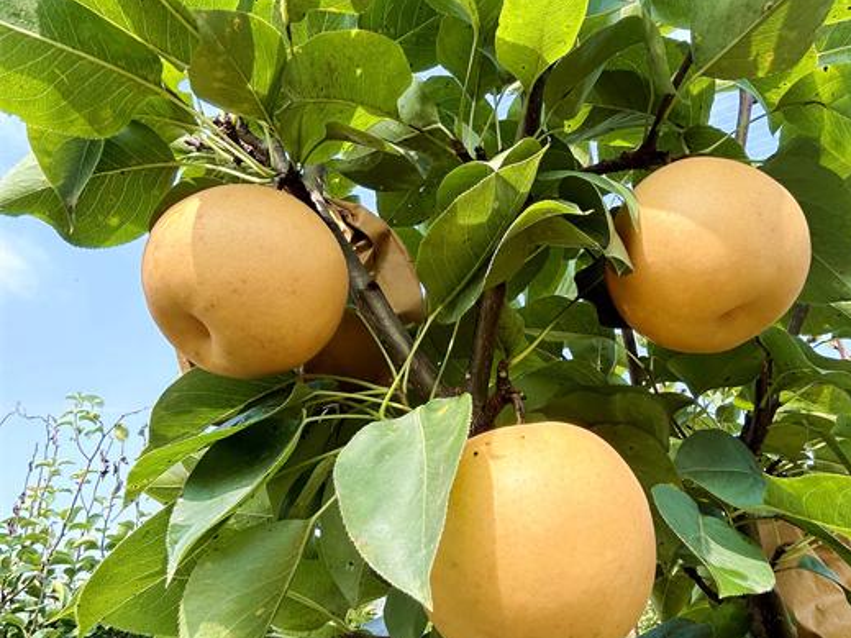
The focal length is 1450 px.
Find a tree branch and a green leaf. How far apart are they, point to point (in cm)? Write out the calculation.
Tree branch: at (494, 307), depth ≈ 71.7 cm
Green leaf: at (402, 489), depth ≈ 58.7 cm
Gap in the image plane ≈ 8.7 cm
Depth gap = 71.7 - 58.7 = 13.0 cm
Total distance = √(gap in the image plane² + depth gap²) = √(8.7² + 13.0²) = 15.6 cm
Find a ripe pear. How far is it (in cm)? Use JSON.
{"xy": [543, 546], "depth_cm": 60.3}
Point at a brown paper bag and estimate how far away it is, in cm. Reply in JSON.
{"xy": [835, 612], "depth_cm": 84.5}
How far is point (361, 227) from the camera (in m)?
0.81
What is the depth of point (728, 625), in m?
0.85
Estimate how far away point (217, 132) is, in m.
0.77
